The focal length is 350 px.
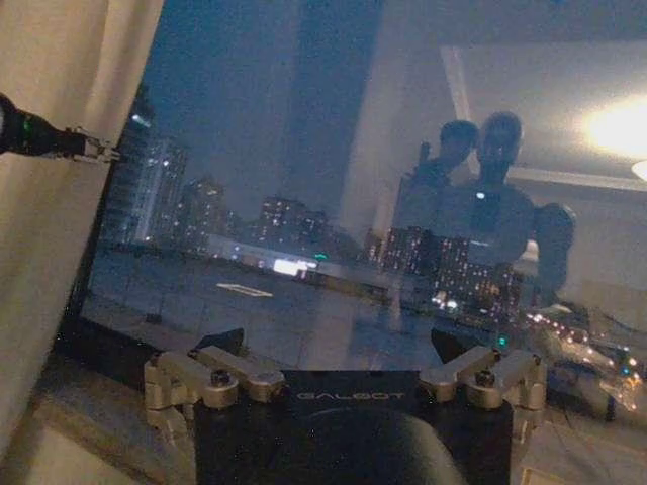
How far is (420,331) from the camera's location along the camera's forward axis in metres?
0.66

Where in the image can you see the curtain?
(61, 61)
